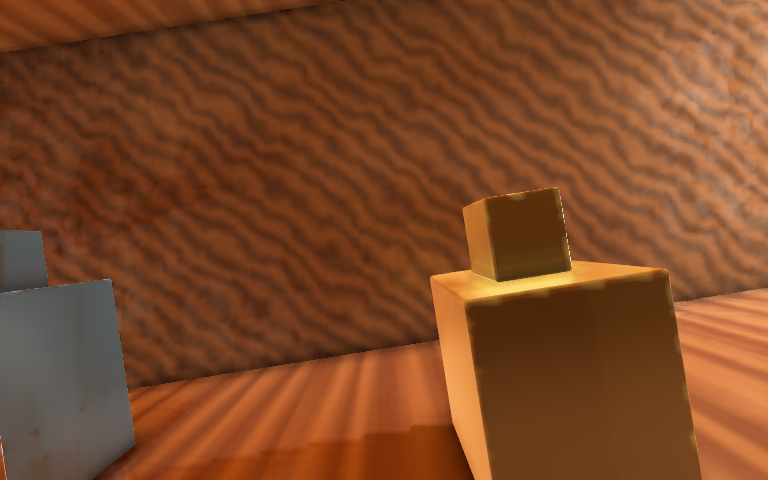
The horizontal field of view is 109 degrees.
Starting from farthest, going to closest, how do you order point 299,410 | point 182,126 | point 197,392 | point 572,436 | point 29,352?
point 182,126
point 197,392
point 299,410
point 29,352
point 572,436

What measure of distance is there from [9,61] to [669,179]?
999 mm

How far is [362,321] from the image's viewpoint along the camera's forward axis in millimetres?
411

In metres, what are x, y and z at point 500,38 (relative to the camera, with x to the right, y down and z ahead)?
(0.174, -0.302, 0.416)

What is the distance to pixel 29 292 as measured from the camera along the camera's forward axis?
20.7 centimetres

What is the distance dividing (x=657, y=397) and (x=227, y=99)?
0.540 m

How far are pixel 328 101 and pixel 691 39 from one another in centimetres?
55.3

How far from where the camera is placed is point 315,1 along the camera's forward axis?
409 millimetres

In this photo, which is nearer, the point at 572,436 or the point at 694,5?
the point at 572,436

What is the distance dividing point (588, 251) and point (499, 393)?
0.380 meters

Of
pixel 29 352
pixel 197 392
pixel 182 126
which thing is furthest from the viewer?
pixel 182 126

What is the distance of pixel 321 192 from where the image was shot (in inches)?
16.24

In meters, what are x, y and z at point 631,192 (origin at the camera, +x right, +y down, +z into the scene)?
(0.370, -0.071, 0.414)

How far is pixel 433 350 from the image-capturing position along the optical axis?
377mm

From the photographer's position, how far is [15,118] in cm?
41.2

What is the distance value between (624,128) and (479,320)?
0.470 meters

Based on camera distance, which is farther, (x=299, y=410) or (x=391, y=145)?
(x=391, y=145)

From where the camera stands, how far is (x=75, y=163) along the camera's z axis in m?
0.411

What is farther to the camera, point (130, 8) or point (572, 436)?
point (130, 8)

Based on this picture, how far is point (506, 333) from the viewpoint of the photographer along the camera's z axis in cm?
13.2

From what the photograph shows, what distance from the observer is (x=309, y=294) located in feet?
1.348

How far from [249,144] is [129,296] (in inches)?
11.26

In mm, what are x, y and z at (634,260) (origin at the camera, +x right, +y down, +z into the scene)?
(373, 31, 413)
